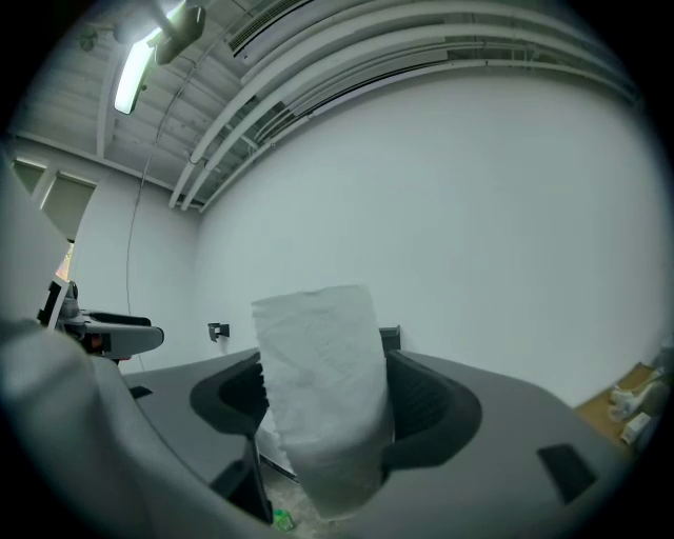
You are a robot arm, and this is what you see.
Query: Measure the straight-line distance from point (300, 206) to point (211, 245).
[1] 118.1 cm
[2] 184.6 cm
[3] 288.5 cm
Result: [1]
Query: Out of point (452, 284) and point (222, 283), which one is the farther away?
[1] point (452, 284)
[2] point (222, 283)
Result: [2]
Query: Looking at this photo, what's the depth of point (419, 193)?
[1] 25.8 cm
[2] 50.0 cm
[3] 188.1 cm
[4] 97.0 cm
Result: [2]
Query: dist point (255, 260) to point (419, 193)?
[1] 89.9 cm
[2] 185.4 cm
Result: [1]
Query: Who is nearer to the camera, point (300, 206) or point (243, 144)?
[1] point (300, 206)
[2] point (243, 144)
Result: [1]
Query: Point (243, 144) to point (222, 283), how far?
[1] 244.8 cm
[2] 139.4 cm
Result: [2]
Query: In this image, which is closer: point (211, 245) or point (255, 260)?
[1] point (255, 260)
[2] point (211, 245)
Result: [1]
